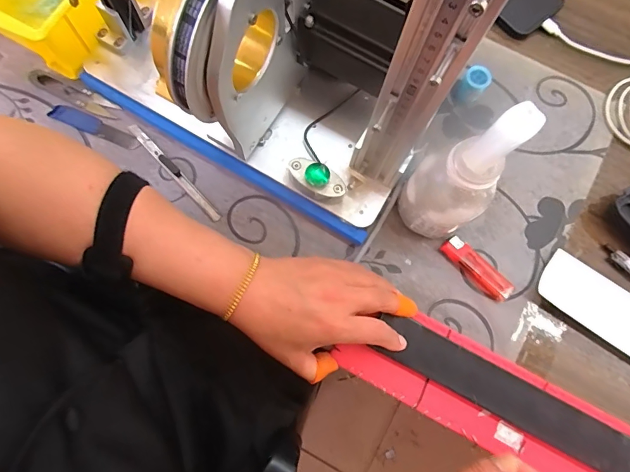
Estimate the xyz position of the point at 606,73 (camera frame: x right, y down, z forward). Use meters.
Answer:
(0.337, -0.188, 0.475)

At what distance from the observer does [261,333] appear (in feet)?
1.093

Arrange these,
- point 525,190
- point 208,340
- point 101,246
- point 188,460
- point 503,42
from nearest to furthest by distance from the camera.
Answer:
1. point 101,246
2. point 188,460
3. point 208,340
4. point 525,190
5. point 503,42

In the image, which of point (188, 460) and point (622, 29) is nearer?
point (188, 460)

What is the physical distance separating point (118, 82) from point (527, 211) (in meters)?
0.460

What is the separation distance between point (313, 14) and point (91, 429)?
1.091 feet

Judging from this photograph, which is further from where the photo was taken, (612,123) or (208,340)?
(612,123)

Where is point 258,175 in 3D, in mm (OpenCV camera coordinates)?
(-59, -63, 417)

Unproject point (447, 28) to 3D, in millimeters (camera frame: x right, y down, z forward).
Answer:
(68, -106, 209)

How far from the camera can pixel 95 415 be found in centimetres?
21.9

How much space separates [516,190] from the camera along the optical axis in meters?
0.437

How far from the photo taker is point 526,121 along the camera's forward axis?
0.845ft

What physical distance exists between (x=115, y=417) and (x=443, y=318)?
0.983 ft

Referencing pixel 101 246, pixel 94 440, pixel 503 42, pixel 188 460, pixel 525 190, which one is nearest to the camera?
pixel 94 440

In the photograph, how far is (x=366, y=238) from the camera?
40.5cm

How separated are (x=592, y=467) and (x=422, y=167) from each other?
304 mm

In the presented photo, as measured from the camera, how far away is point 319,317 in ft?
1.071

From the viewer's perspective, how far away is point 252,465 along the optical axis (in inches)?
17.46

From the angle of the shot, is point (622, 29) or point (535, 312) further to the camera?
point (622, 29)

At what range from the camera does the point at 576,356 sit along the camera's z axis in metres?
0.401

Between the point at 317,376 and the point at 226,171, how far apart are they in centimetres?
22.8

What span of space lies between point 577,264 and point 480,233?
100 mm

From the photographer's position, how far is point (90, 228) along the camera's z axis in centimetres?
29.4
